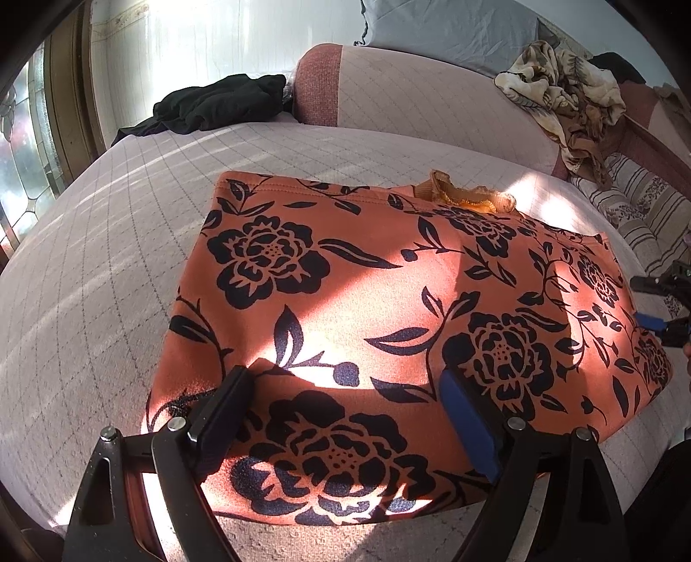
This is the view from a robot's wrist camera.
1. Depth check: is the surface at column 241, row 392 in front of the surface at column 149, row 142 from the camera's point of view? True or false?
True.
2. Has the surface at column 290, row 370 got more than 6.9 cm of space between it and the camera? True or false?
True.
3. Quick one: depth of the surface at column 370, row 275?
Roughly 14.8 cm.
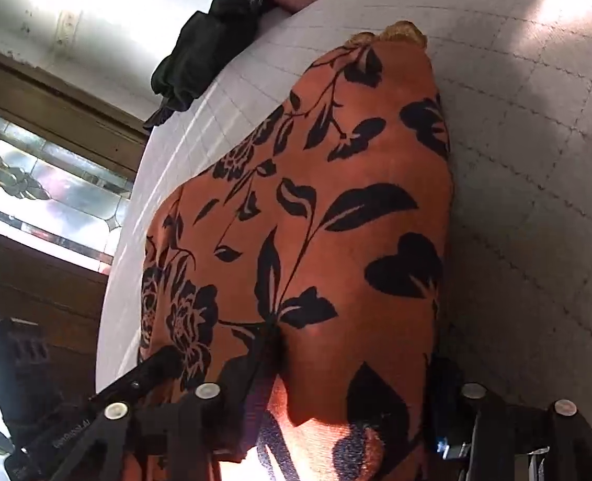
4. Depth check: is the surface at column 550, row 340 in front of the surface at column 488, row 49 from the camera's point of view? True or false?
True.
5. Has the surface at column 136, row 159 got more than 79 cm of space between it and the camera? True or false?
True.
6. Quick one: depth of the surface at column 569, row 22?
Roughly 9.9 cm.
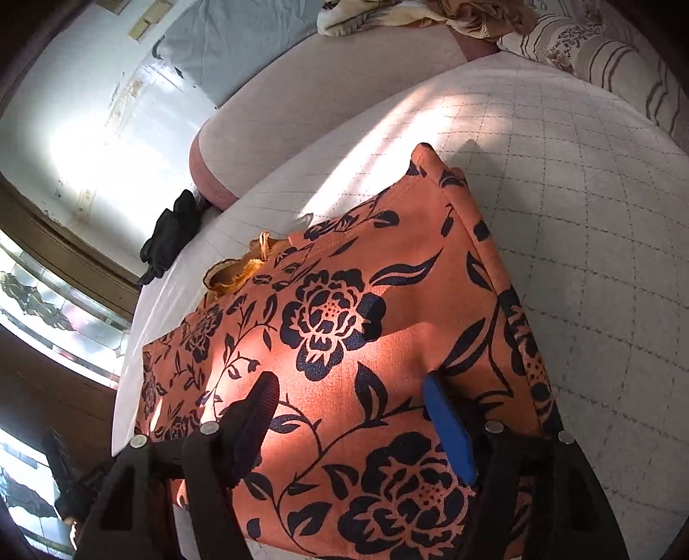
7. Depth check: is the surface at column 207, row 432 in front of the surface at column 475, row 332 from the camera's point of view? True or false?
True.
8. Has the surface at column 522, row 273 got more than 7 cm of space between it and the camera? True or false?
True.
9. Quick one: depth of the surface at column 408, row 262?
Roughly 14.9 cm.
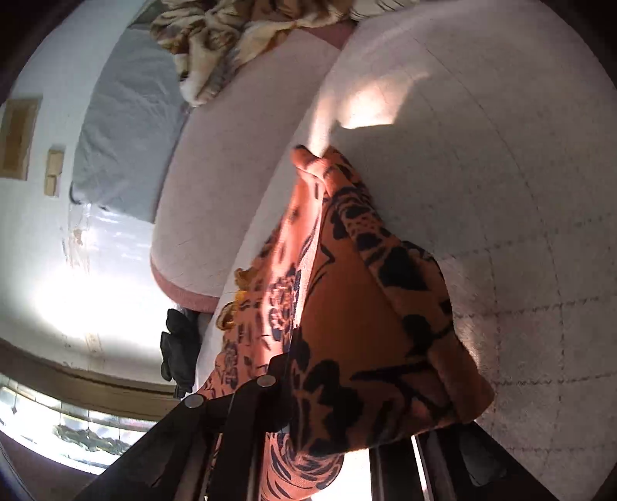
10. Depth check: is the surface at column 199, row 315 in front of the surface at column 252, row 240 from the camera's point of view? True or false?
False.
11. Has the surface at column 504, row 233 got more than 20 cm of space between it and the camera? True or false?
False.
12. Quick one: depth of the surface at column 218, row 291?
Roughly 53.2 cm.
